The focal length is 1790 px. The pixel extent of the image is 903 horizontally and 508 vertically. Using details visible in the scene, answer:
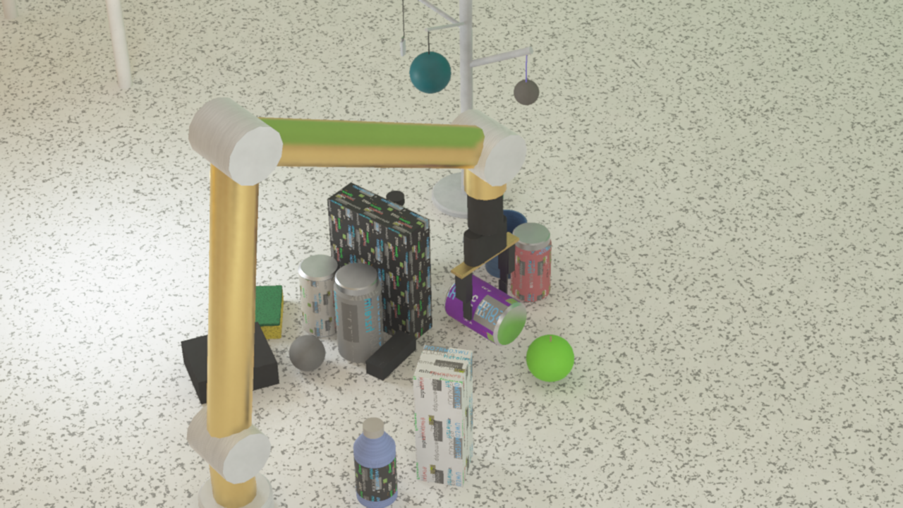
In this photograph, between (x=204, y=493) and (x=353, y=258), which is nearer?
(x=204, y=493)

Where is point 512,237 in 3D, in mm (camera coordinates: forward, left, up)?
(2698, -92, 25)

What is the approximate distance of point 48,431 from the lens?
2.70 meters

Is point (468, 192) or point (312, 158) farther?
point (468, 192)

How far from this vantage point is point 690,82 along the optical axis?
3431mm

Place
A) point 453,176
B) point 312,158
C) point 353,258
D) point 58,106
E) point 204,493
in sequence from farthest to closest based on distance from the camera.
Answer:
point 58,106 > point 453,176 > point 353,258 > point 204,493 > point 312,158

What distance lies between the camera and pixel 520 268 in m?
2.88

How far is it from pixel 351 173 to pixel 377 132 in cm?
85.7

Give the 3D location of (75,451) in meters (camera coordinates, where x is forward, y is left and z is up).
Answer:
(2.662, 0.559, -0.293)

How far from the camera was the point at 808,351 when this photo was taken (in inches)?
110.88

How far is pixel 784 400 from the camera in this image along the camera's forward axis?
2.73m

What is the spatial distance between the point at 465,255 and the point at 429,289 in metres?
0.20

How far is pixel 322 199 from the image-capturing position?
315.0 centimetres

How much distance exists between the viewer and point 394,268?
276.4 cm

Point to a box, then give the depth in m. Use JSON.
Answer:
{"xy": [388, 252], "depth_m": 2.752}

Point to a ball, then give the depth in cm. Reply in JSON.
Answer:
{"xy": [430, 72], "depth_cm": 279.6}

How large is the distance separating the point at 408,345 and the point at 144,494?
1.574 ft

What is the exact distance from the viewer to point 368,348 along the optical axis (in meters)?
2.79

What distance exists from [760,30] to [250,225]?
5.347 ft
